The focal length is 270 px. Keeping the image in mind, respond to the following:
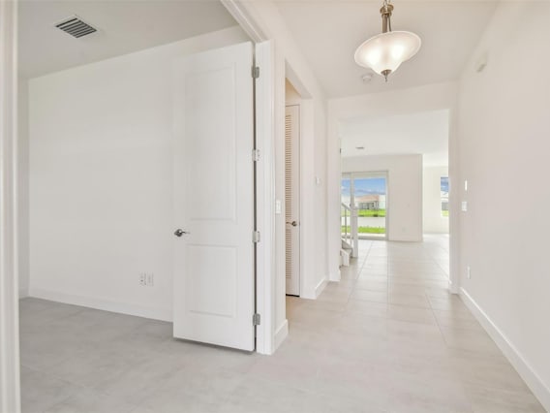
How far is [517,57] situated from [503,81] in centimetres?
25

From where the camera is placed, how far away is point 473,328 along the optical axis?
2.36 m

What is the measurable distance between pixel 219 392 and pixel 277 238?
104cm

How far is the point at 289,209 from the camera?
3355 millimetres

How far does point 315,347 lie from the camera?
82.5 inches

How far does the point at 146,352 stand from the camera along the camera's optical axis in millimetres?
2088

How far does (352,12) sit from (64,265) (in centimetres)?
391

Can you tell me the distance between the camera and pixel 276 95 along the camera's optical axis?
2118 millimetres

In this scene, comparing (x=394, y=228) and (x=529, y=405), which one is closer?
(x=529, y=405)

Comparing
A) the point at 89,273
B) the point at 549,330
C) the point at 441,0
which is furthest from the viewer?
the point at 89,273

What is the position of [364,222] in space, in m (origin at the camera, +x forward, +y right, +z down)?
(9.52, 3.18, 0.56)

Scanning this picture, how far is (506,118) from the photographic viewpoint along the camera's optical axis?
193 cm

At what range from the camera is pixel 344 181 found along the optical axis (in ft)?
30.1

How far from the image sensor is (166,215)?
2.71 meters

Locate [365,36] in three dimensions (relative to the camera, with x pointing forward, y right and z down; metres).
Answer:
(2.49, 0.84, -1.57)

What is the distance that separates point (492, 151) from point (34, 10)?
12.8 ft

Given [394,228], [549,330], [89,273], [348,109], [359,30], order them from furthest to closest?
[394,228]
[348,109]
[89,273]
[359,30]
[549,330]

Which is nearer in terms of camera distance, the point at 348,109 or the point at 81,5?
the point at 81,5

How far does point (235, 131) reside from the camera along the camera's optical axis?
203 cm

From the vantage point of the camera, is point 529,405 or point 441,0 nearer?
point 529,405

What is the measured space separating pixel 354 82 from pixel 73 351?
12.8 ft

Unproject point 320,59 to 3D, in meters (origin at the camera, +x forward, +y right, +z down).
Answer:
(2.93, 0.49, -1.58)

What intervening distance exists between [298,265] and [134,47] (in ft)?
9.51
